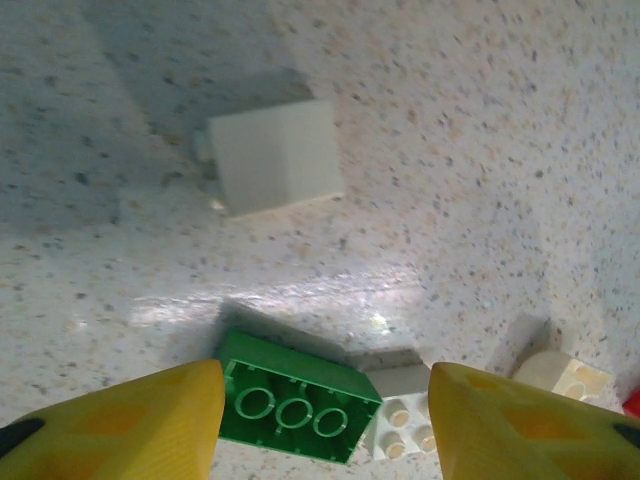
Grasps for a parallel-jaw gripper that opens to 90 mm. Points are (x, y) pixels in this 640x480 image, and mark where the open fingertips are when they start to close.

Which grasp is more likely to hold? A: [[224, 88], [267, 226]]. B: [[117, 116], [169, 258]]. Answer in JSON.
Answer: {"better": "A", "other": "misses"}

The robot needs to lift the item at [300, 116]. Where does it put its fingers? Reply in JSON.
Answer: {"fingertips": [[253, 71], [284, 232]]}

